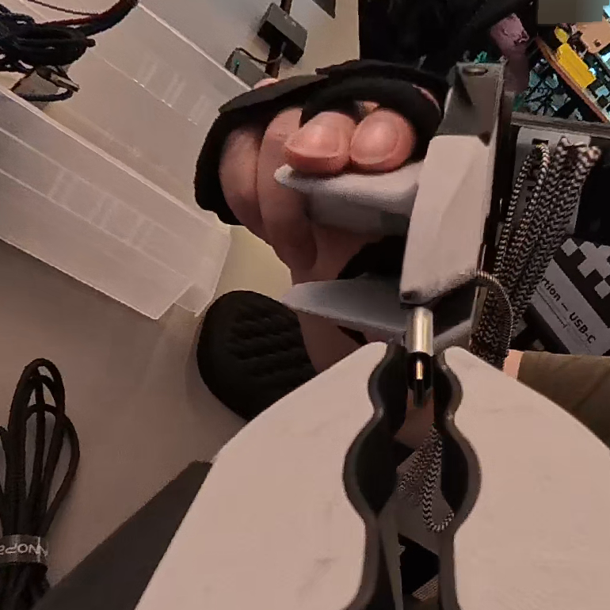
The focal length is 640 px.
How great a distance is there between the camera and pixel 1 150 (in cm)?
40.8

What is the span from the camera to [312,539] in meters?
0.079

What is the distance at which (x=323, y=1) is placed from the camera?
1.459m

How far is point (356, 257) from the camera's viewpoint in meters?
0.223

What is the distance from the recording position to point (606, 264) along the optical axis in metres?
0.819

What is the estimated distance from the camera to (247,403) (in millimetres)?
461

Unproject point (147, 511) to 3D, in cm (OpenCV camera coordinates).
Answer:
(-2.0, 2.9, 8.9)

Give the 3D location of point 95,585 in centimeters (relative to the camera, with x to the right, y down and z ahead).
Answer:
(-2.4, 3.4, 7.8)

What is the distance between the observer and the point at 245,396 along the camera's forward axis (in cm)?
45.9

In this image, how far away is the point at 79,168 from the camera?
407 mm

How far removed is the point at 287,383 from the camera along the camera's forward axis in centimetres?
48.6
